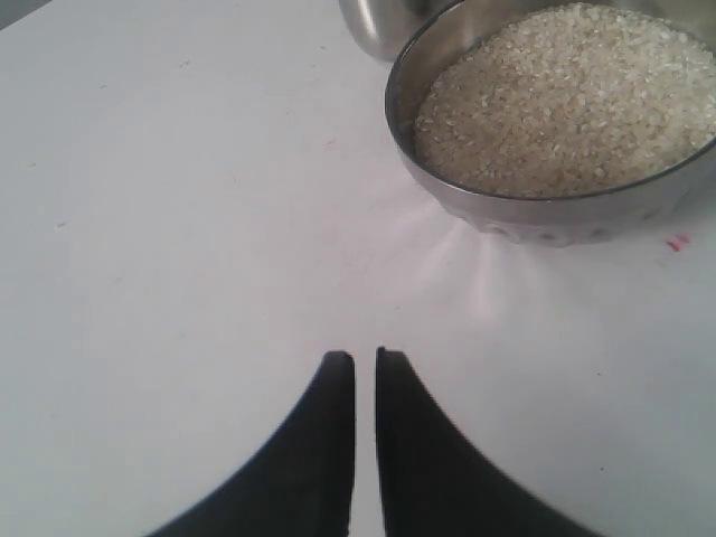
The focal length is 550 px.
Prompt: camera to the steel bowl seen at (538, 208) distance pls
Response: approximately 26.0 centimeters

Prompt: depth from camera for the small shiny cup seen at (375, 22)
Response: approximately 44.3 centimeters

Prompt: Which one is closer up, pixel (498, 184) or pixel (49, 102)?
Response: pixel (498, 184)

